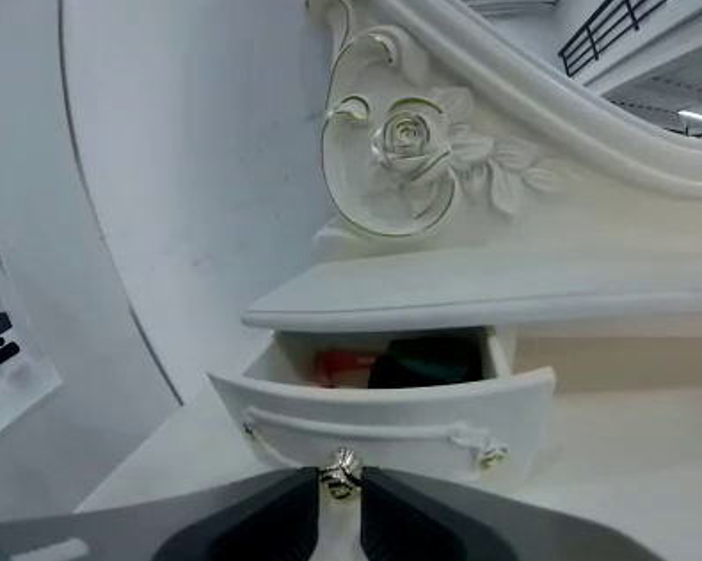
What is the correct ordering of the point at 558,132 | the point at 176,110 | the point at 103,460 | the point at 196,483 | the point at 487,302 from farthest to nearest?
1. the point at 103,460
2. the point at 176,110
3. the point at 558,132
4. the point at 196,483
5. the point at 487,302

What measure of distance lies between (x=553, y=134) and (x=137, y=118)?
59.7 centimetres

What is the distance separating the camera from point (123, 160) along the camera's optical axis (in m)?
0.429

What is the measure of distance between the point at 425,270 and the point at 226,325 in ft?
1.343

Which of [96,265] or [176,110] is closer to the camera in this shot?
[176,110]

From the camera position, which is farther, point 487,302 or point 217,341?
point 217,341

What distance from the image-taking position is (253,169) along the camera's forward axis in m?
0.346

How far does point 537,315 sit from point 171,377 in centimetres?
83.4

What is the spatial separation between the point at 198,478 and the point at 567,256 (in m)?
0.322

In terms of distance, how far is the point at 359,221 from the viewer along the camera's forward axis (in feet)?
0.858

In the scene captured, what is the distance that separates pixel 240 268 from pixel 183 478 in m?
0.314

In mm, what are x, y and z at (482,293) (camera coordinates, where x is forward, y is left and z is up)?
(128, -66, -5)

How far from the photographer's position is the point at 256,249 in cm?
38.6

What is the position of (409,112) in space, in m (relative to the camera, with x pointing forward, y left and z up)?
(0.206, -0.047, 0.137)

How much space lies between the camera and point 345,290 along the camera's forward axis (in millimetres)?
181

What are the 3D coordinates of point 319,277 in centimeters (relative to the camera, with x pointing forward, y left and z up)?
(23.2, 2.8, 0.3)

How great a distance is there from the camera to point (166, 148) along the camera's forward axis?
1.259 ft

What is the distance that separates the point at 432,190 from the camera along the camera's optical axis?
0.227m

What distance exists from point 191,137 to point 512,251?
1.470 feet

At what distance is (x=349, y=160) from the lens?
0.250m

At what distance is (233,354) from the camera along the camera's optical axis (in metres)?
0.487

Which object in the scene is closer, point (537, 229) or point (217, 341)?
point (537, 229)

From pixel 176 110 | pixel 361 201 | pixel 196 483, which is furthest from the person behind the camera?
pixel 176 110
